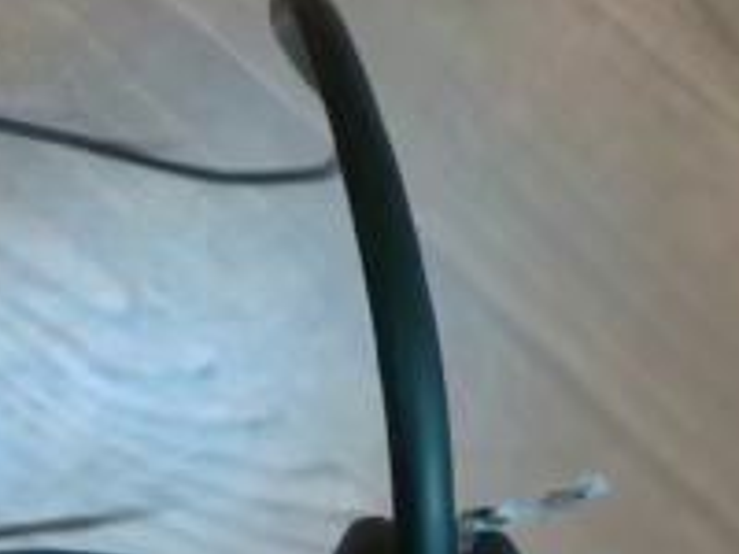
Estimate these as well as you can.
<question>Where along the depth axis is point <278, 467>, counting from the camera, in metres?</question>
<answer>0.449 metres.</answer>
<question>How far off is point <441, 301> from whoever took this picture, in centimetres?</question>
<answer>47.3 centimetres.</answer>
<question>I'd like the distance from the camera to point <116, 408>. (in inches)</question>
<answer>16.7 inches.</answer>
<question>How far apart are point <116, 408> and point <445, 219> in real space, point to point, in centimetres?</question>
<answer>14.3 centimetres.</answer>
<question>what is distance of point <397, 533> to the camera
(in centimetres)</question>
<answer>9.0 centimetres.</answer>
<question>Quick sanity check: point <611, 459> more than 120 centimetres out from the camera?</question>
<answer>No.</answer>
